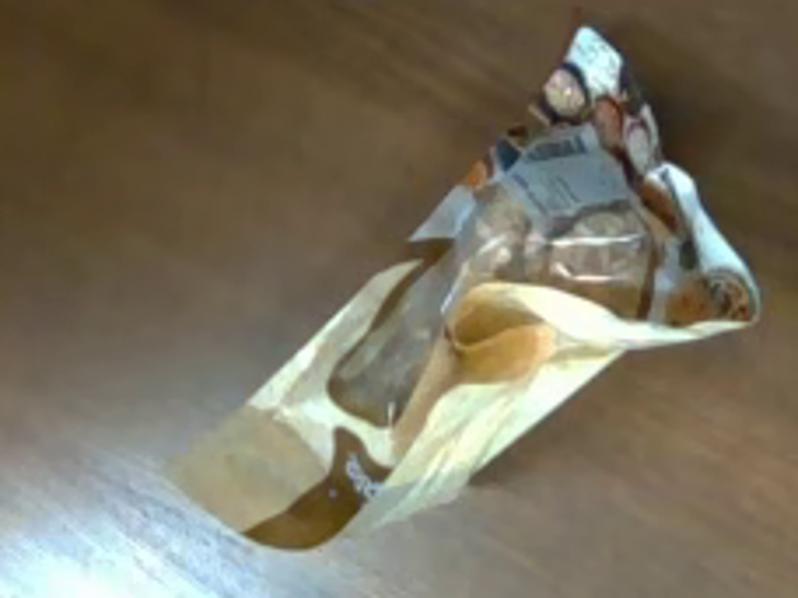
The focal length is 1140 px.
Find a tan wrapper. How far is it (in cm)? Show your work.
Position in the image: (575, 267)
Edge pixels: (328, 541), (673, 169)
Size in the image = √((673 - 328)² + (541 - 169)²) = 507 px
Actual size ≈ 16.8 cm
Depth = focal length × actual size / size in the image = 1140 × 16.8 / 507 = 37.8 cm
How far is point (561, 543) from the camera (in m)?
0.413
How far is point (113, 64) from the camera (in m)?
0.492
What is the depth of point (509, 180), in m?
0.391
